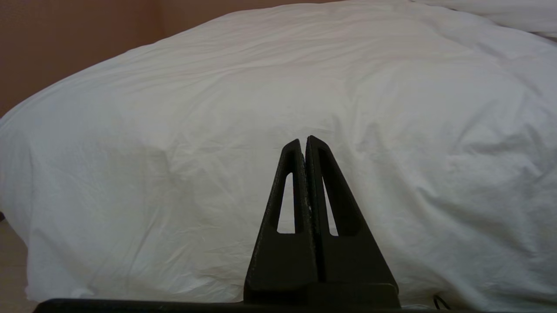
Tell me the distance from the camera to the spot at pixel (474,238). About 18 in.
Quick check: how far is the spot at pixel (112,131) from the spot at pixel (411,254)? About 21 in.
Can you tell if the spot at pixel (189,64) is closer to the camera than the spot at pixel (178,196)? Nope.
